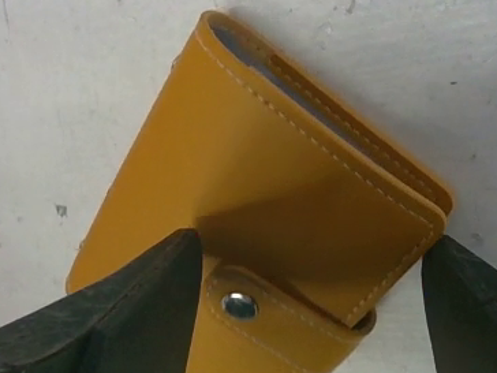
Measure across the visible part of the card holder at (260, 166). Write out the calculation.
Physical span: about 7.8 cm
Edges: (131, 147), (365, 334)
Span in the image = sqrt((365 - 131)^2 + (334 - 147)^2) = 300 px
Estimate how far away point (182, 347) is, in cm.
12.6
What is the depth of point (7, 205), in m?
0.203
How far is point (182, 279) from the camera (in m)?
0.125
